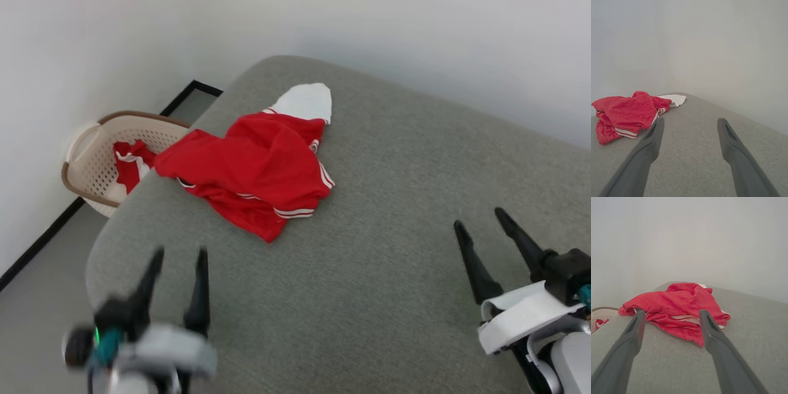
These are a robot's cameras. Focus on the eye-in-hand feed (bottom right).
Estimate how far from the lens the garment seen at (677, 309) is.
29.4 cm

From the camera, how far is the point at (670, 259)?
73.0 cm

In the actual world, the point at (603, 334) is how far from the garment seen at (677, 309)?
18.8 cm

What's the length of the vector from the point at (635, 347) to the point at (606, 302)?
88.5 cm

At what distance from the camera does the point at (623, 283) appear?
88.1 cm

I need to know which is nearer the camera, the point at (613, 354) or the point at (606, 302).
the point at (613, 354)

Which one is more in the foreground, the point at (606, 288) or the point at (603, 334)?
the point at (603, 334)

